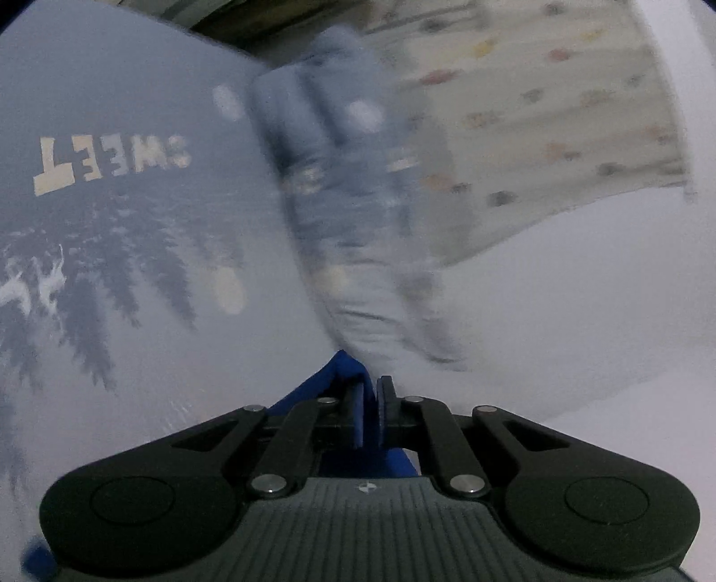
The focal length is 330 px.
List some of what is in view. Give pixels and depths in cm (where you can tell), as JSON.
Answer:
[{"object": "bed sheet", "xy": [134, 358], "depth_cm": 26.8}, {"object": "royal-blue garment", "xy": [345, 372]}, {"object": "patterned curtain", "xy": [537, 112], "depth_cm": 98.2}, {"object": "rumpled light-blue quilt", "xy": [331, 179], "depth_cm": 64.0}]

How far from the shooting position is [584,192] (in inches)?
42.26

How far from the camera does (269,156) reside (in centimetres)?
63.0

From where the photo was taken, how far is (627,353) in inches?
50.48

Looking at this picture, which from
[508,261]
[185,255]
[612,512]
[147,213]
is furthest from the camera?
[508,261]

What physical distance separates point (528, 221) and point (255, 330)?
3.592ft

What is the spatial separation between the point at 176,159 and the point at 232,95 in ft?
0.92

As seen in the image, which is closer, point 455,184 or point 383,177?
point 383,177

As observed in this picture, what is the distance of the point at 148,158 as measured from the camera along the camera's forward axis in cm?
32.3

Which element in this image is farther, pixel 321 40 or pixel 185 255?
pixel 321 40

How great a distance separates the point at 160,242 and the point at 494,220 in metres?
1.13

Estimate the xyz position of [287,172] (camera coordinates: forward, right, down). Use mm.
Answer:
(624, -165, -271)

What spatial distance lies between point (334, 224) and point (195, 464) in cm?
63.5

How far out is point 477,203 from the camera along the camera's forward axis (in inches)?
45.14

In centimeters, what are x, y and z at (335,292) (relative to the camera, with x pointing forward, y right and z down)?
(70.0, -7.0, -2.9)

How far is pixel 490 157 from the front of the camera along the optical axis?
1077mm

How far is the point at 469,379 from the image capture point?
3.270ft

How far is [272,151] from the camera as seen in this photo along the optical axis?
626 mm
